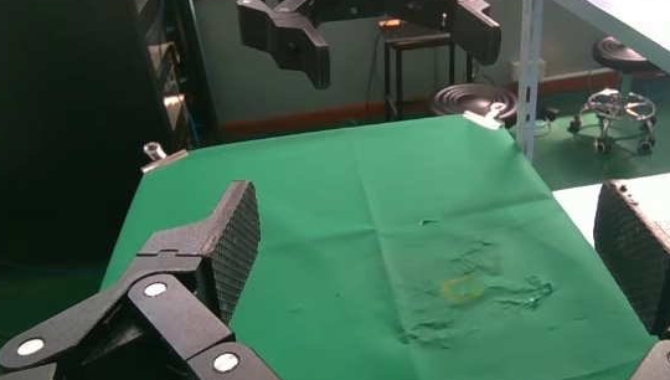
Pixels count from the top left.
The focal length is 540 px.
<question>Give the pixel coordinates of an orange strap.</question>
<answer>Not found.</answer>
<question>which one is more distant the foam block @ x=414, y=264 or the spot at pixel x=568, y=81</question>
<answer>Can't see any foam block.</answer>
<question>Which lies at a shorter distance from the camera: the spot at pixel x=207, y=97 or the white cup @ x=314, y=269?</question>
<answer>Not visible.</answer>
